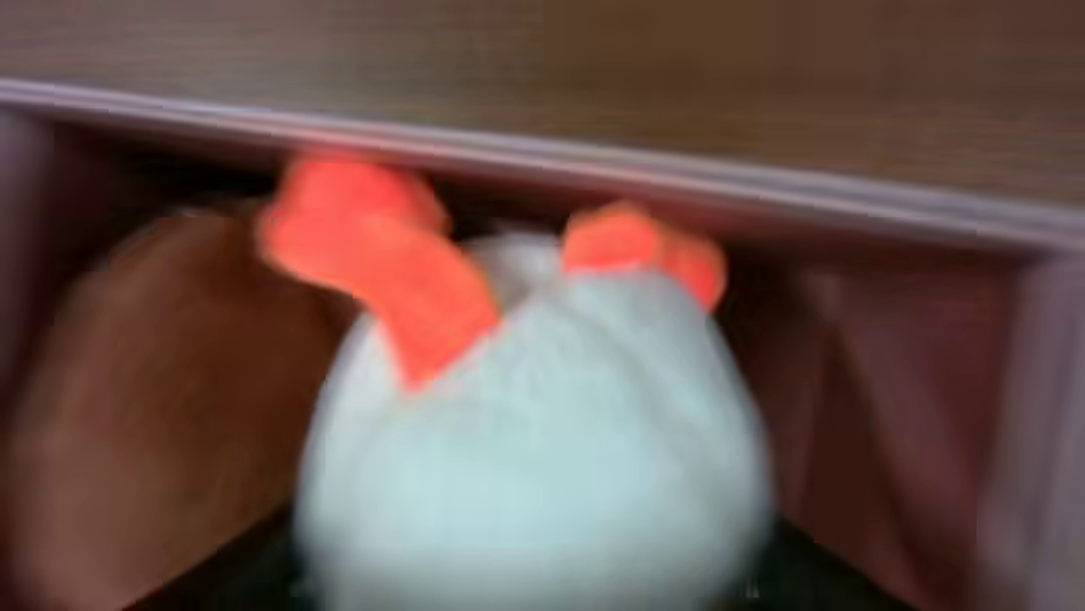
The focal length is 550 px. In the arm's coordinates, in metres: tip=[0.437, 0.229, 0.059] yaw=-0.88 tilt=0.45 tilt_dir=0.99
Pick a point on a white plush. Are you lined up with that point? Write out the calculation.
White plush: at (534, 443)
Spot straight below the gripper: (536, 505)
Offset right in the picture ~ 0.002 m
Offset up in the picture ~ 0.015 m
Picture right, in the arm's axes = (cos(yaw), sin(yaw)) = (cos(-0.88), sin(-0.88)) = (0.637, -0.771)
Picture up, in the arm's axes = (-sin(yaw), cos(yaw)) = (0.771, 0.637)
Move = offset right * picture right + offset up * picture up = 0.002 * (0.637, -0.771) + 0.015 * (0.771, 0.637) = (0.013, 0.008) m
New position = tip + move = (0.437, 0.229) + (0.013, 0.008) = (0.450, 0.237) m
Length of the move = sqrt(0.013**2 + 0.008**2) = 0.015 m
Lined up (within 0.02 m)? 0.015 < 0.02, so yes
